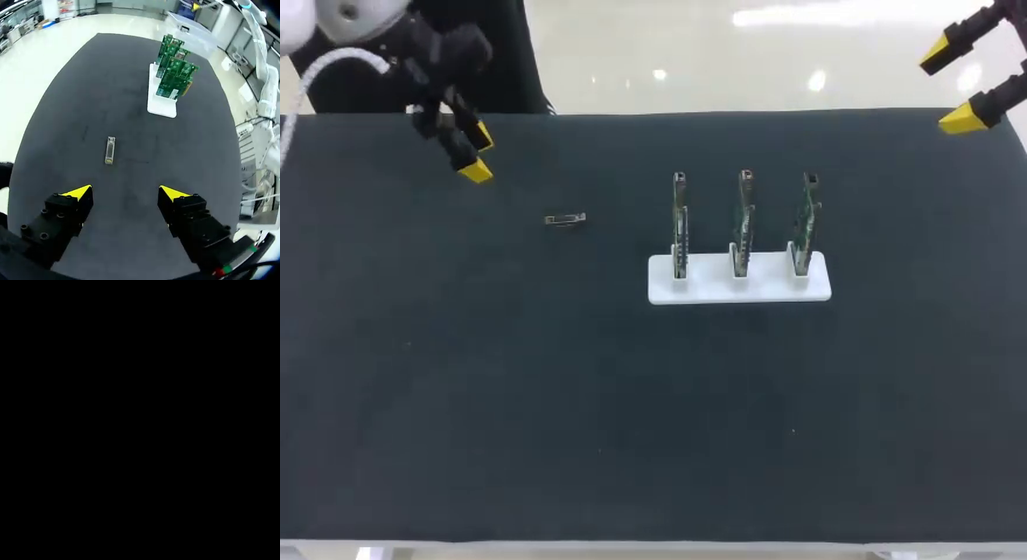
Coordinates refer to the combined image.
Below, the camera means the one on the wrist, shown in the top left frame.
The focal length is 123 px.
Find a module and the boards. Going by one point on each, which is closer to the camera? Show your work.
Module: pixel (109, 150), depth ~ 25.9 cm
Boards: pixel (174, 70), depth ~ 20.6 cm
Compare the depths: 20.6 < 25.9
Closer to the camera: boards
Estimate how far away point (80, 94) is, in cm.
30.9
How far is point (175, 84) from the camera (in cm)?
24.0
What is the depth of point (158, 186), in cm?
24.5
